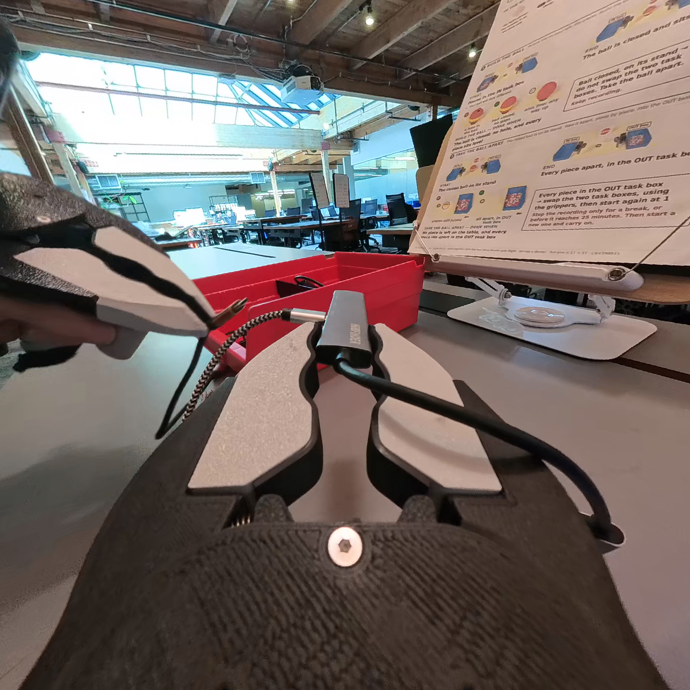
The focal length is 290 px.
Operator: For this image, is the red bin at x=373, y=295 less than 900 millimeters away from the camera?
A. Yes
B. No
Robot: A. Yes
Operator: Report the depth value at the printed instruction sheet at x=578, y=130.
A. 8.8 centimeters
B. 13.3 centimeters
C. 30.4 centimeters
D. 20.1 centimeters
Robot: C. 30.4 centimeters
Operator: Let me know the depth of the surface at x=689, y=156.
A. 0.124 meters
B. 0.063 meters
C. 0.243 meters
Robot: C. 0.243 meters
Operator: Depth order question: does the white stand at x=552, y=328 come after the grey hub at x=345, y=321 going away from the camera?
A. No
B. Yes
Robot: B. Yes
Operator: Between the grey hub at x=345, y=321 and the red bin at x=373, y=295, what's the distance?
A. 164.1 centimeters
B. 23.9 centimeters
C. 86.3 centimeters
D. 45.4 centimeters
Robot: B. 23.9 centimeters
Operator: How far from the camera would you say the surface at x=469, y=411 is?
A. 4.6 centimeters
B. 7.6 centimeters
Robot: B. 7.6 centimeters
